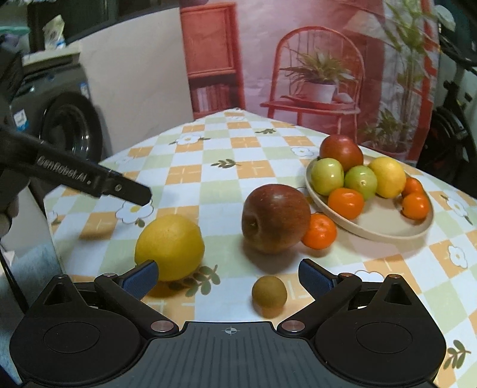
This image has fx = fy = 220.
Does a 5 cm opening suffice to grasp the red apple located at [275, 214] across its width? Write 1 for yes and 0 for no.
0
